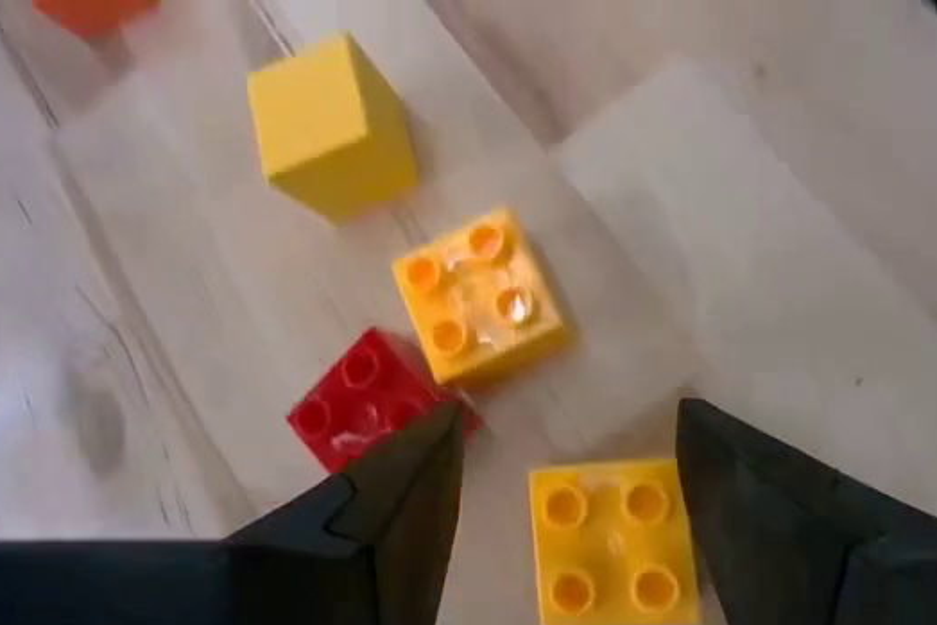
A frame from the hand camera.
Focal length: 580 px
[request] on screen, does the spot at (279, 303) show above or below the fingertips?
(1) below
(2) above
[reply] (2)
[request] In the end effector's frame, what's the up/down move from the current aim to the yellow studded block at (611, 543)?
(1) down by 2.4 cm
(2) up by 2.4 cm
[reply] (1)
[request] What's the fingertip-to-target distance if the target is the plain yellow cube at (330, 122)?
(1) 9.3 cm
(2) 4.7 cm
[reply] (1)
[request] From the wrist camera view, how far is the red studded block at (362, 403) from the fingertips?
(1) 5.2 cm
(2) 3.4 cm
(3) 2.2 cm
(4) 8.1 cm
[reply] (1)
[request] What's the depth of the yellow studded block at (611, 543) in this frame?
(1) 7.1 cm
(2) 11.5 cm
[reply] (2)
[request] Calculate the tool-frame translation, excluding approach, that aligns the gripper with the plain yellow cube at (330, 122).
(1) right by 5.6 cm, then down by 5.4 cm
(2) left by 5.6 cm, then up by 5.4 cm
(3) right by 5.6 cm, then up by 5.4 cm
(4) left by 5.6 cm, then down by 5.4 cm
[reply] (2)
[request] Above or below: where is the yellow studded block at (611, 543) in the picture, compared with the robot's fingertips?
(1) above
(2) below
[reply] (2)
